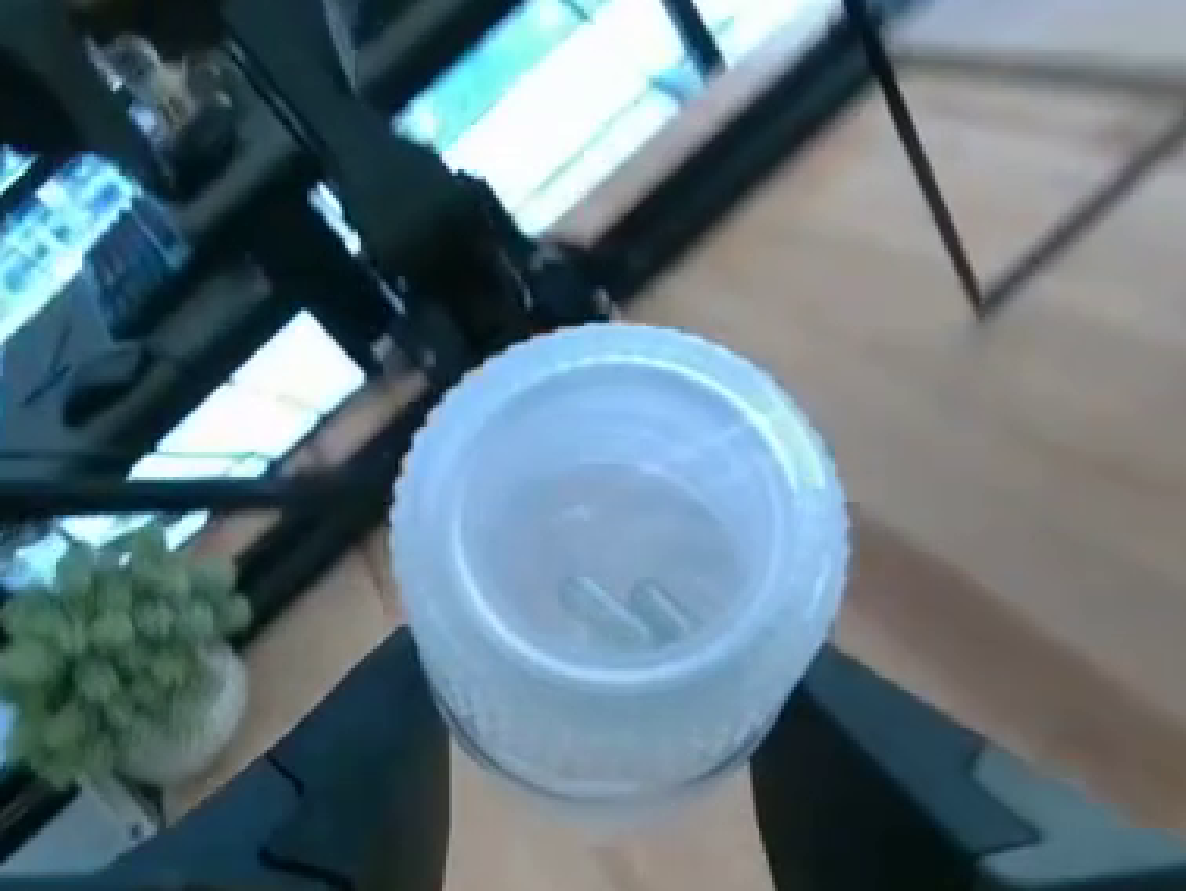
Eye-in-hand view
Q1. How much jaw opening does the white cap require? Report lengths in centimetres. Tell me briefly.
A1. 3.4 cm wide.

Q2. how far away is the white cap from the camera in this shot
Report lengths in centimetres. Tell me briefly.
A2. About 7.7 cm.

